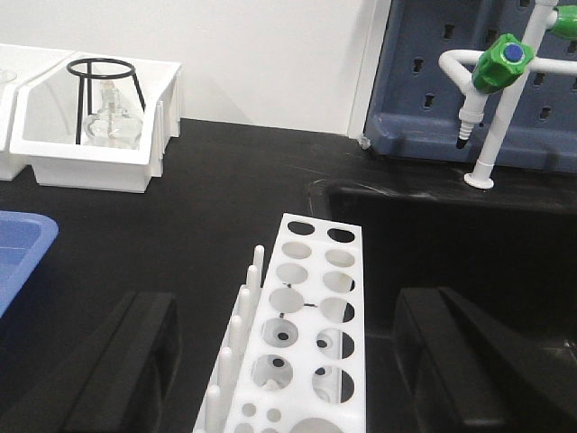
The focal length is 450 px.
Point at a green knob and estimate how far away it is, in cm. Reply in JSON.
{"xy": [503, 62], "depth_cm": 40.8}
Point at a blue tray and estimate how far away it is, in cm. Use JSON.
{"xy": [27, 234], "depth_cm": 44.3}
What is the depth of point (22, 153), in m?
0.508
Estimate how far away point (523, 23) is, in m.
0.693
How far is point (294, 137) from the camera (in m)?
0.779
